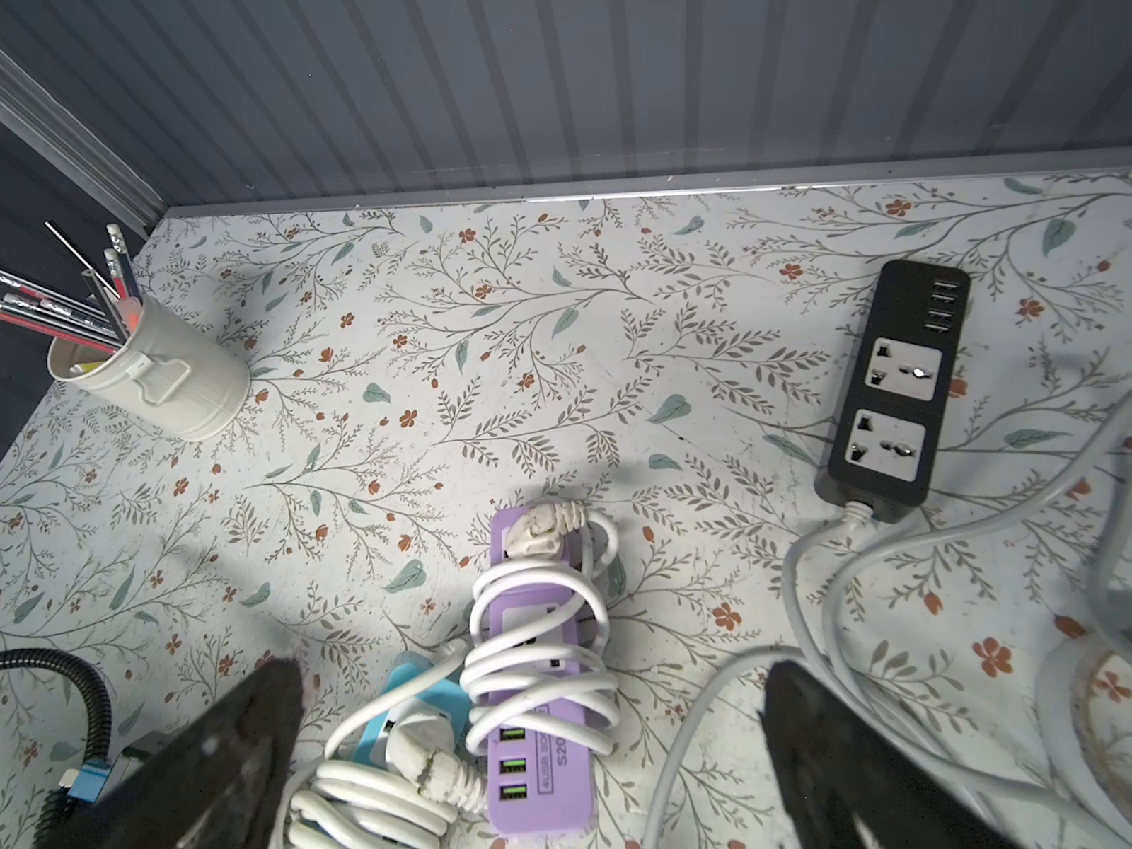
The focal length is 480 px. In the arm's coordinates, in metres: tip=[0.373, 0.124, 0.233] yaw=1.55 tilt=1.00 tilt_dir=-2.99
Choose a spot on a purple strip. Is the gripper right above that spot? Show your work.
Purple strip: at (540, 663)
Where the gripper would land: (632, 703)
Offset right in the image ≈ -0.038 m
Offset up in the image ≈ 0.015 m
Image right, in the arm's axes = (cos(yaw), sin(yaw)) = (cos(1.55), sin(1.55)) = (0.021, 1.000)
Image up, in the arm's axes = (-sin(yaw), cos(yaw)) = (-1.000, 0.021)
Move = offset right · image right + offset up · image up = -0.038 · (0.021, 1.000) + 0.015 · (-1.000, 0.021) = (-0.016, -0.038) m
New position = tip + move = (0.373, 0.124) + (-0.016, -0.038) = (0.357, 0.086) m
Distance to move = √((-0.016)² + (-0.038)²) = 0.041 m
Lined up (within 0.02 m)? 0.041 ≥ 0.02, so no
